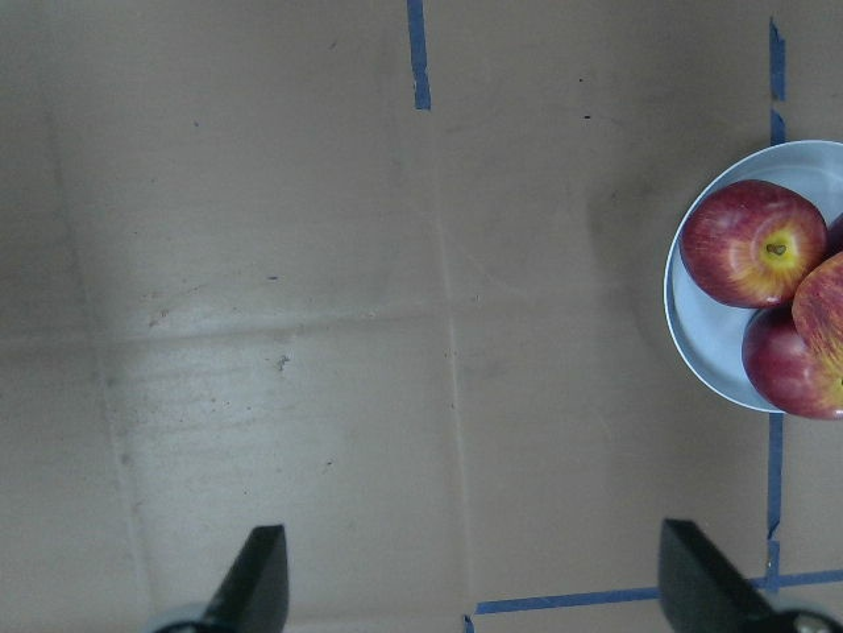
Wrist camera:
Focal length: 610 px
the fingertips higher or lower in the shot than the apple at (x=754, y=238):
lower
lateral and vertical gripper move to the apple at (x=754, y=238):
right by 0.177 m, up by 0.081 m
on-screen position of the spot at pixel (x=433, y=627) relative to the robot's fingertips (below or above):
below
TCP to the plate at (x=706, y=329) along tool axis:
0.266 m
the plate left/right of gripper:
right
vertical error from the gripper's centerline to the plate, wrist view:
up by 0.020 m
